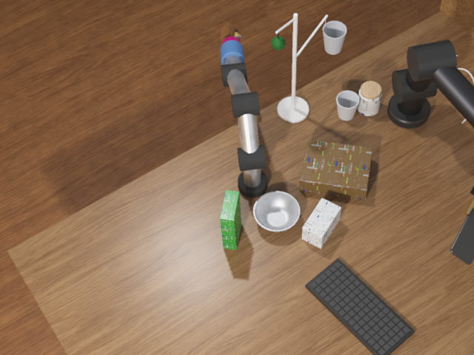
Checking: how far is the box at (321, 222) from my camera right now? 7.9 ft
Distance of the surface at (338, 300) from the lens? 7.7 ft
how far is it the box at (321, 222) to the bowl at (276, 211) 0.5 ft
the surface at (279, 247) further than 13 ft from cam no
Can you tell how far the phone at (465, 241) is from the camera? 7.4 ft
